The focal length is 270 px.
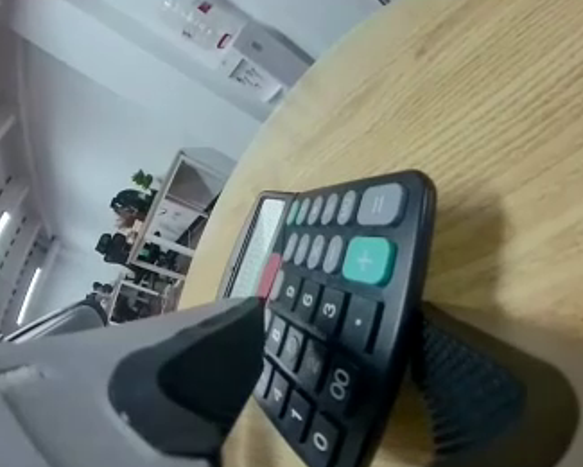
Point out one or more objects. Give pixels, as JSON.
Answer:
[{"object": "calculator", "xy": [336, 313]}]

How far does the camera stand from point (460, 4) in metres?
0.130

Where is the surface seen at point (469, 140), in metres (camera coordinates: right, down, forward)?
(0.084, -0.041, 0.106)

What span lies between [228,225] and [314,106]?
19.3 cm

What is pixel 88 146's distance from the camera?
252.5 centimetres

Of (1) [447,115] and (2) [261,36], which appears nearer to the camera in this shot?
(1) [447,115]

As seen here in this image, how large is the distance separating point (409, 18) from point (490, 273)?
0.761 ft

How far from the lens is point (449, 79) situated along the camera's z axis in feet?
0.415

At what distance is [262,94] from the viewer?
1570 mm

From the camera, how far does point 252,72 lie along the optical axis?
141.0 cm

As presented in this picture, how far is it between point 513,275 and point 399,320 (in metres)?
0.044

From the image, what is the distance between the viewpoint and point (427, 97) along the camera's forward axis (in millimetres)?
138

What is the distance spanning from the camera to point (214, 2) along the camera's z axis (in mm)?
1225

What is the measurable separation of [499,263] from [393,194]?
0.047m

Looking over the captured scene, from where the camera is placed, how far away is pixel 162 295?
13.391ft

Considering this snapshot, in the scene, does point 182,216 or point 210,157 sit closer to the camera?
point 210,157

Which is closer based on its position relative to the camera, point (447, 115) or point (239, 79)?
point (447, 115)

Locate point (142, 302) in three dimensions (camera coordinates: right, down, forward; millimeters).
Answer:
(-2689, 1316, 4814)
